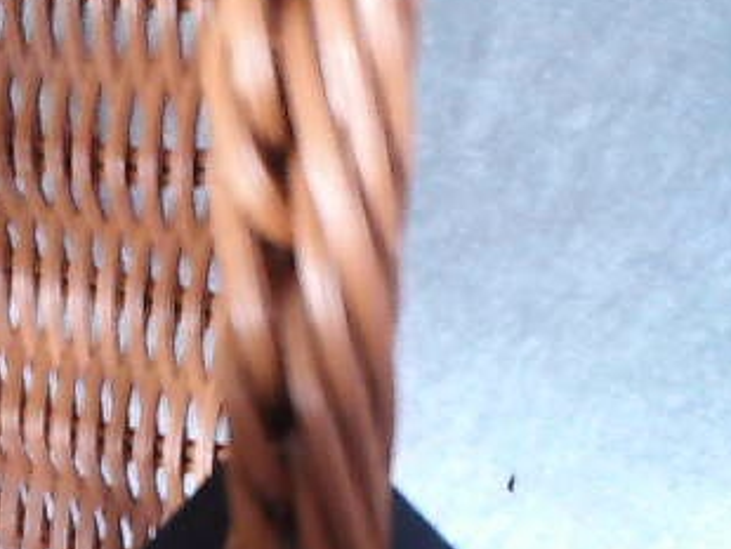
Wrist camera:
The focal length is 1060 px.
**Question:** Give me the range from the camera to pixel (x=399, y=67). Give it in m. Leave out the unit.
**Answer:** 0.078

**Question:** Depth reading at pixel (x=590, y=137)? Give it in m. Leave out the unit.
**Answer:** 0.301

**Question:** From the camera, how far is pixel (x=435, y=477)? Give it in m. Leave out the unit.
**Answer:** 0.328

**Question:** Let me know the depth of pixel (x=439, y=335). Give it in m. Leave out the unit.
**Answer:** 0.318

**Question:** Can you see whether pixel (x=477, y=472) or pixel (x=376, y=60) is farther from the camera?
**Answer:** pixel (x=477, y=472)

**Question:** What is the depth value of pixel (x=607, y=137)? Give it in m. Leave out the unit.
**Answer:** 0.300

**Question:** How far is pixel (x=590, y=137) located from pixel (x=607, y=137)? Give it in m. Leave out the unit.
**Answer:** 0.004

